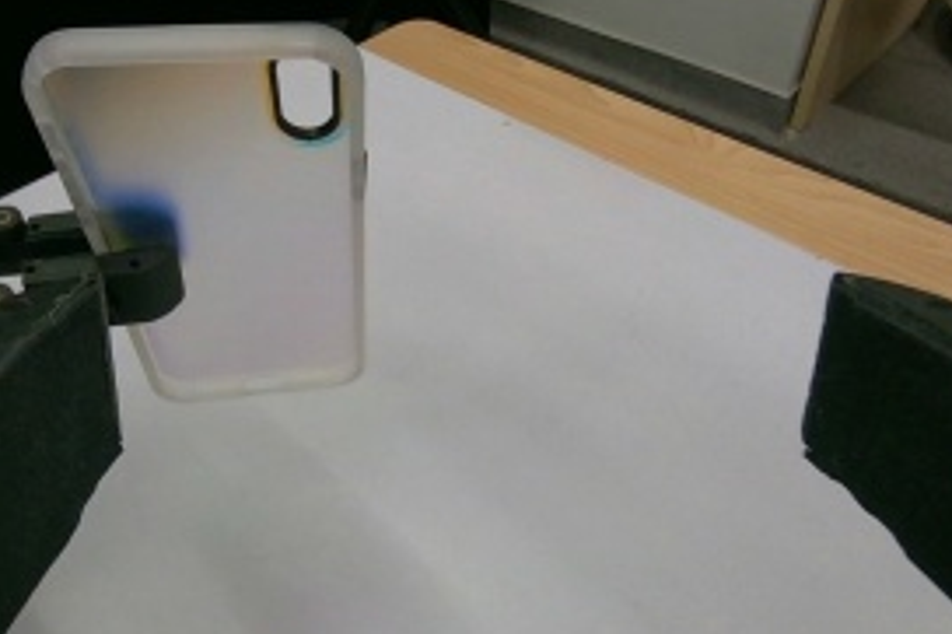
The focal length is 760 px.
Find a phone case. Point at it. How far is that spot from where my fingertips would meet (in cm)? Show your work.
Where the fingertips would meet: at (453, 298), depth ≈ 11.2 cm
Phone case: at (201, 141), depth ≈ 18.7 cm
Ahead = object depth − fingertip depth = 18.7 − 11.2 = 7.5 cm
Right of the fingertips ≈ -5.6 cm
Down from the fingertips ≈ -3.4 cm
Straight-line distance = √(ahead² + right² + down²) = √(7.5² + (-5.6)² + (-3.4)²) = 10.0 cm
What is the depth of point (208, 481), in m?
0.33
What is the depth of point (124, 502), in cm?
32.7
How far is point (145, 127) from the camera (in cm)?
18.1
